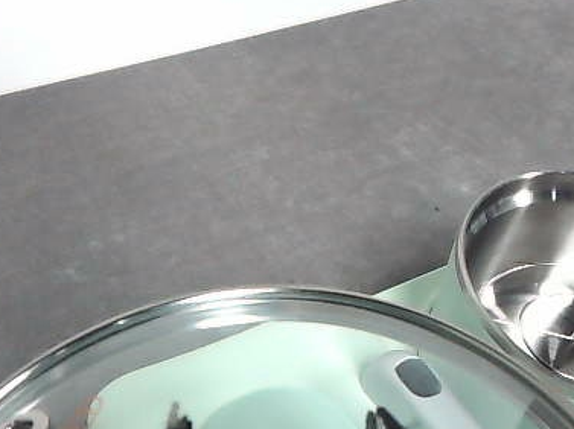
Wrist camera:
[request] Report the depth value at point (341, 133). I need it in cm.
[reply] About 63.1 cm
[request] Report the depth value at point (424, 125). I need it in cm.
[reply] About 64.7 cm
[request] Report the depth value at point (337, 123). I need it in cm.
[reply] About 63.9 cm
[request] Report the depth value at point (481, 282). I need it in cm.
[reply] About 37.7 cm
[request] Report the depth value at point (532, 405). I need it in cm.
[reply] About 17.1 cm
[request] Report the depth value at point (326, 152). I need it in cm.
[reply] About 61.0 cm
